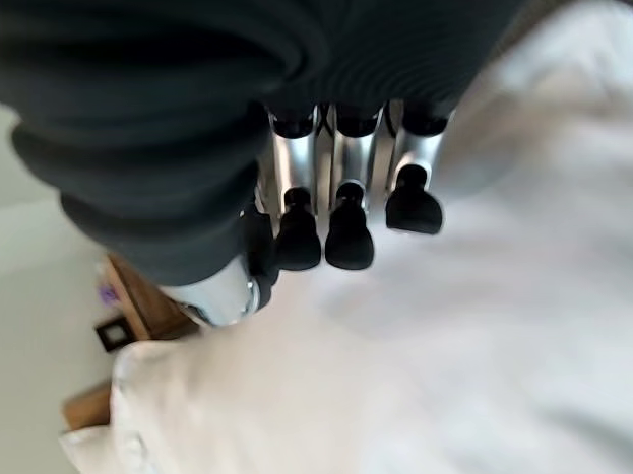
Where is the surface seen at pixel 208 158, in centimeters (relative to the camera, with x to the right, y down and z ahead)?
(-2.0, -1.4, 5.9)

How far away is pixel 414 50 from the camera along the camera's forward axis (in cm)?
7.0

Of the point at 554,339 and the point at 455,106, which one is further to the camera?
the point at 554,339

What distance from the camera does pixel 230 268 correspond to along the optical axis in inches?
3.66

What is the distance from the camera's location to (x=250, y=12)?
49 millimetres

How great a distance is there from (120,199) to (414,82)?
0.070m

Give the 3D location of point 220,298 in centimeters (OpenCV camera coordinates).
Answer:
(-3.1, 2.0, 10.1)

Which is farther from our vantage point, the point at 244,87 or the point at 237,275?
the point at 237,275

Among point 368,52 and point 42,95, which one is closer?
point 42,95

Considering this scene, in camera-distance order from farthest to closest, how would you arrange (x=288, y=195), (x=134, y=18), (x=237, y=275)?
1. (x=288, y=195)
2. (x=237, y=275)
3. (x=134, y=18)

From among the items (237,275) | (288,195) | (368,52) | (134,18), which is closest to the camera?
(134,18)

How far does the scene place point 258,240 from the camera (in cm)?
12.9

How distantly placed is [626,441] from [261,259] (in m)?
0.168

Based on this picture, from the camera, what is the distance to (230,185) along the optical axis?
0.231 feet

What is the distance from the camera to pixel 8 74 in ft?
0.143

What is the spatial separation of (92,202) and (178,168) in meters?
0.020

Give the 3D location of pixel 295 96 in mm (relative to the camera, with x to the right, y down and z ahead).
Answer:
(-5, -35, 82)

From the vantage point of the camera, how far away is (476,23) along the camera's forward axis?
0.214 feet

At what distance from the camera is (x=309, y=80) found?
7.4 cm

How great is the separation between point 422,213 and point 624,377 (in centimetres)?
12.0

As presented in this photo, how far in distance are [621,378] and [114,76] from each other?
20.7cm

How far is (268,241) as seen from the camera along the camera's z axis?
5.25 inches

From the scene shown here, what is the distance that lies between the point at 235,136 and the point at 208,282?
46 mm
